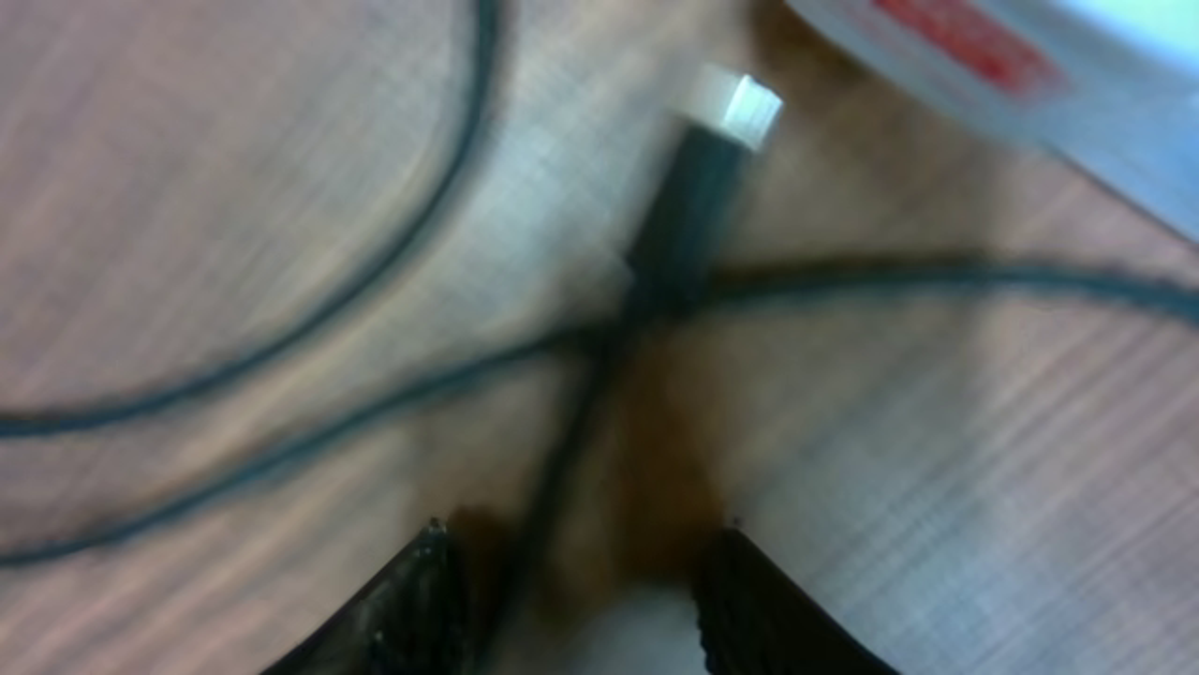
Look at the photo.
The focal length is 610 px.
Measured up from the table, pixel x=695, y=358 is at 0.0 inches.
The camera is 3.7 inches above the table.
